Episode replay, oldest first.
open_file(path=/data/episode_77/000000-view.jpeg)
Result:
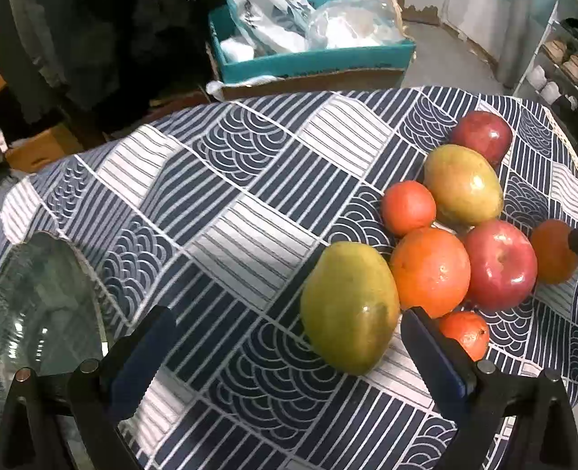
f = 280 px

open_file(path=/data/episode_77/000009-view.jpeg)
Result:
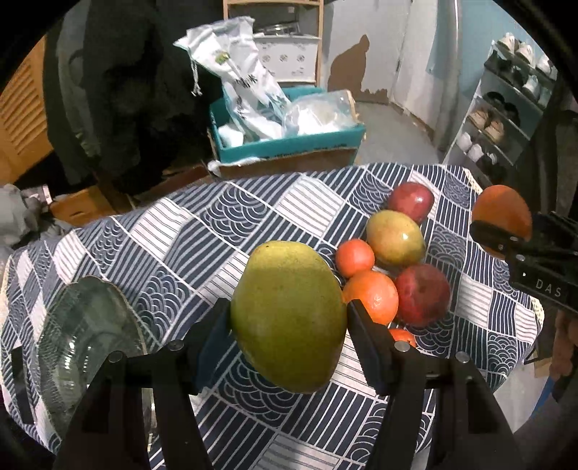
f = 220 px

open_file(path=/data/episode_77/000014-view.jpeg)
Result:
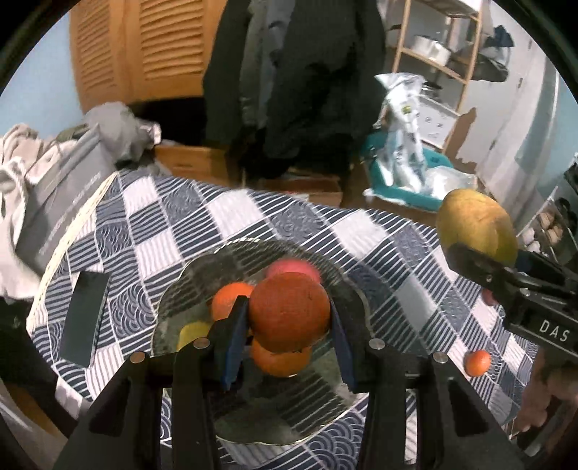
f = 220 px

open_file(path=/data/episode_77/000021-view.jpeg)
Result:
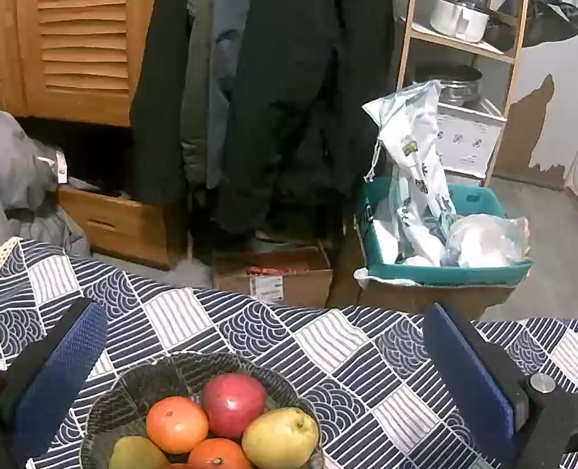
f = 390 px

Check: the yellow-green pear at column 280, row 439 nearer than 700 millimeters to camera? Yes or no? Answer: yes
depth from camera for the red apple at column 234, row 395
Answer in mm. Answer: approx. 366 millimeters
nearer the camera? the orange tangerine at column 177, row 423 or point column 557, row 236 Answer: the orange tangerine at column 177, row 423
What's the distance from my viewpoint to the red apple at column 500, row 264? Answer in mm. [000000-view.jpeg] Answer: approx. 156 millimeters
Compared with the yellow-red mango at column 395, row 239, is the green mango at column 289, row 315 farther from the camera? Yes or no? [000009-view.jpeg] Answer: no
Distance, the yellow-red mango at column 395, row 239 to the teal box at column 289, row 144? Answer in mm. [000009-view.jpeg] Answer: approx. 314 millimeters
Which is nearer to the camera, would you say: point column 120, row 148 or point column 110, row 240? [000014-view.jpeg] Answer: point column 110, row 240
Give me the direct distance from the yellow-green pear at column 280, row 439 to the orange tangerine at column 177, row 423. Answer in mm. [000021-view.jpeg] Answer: approx. 108 millimeters
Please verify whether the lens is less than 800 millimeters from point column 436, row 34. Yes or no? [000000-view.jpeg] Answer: no
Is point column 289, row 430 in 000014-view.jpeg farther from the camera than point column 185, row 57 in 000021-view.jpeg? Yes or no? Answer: no
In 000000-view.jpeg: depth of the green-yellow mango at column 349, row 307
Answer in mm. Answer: approx. 143 millimeters
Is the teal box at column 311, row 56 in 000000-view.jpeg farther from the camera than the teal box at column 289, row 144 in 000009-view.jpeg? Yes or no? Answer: no
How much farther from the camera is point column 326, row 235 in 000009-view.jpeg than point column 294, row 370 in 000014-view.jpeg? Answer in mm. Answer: 85 millimeters
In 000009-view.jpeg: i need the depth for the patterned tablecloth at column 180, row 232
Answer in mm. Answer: approx. 257 millimeters
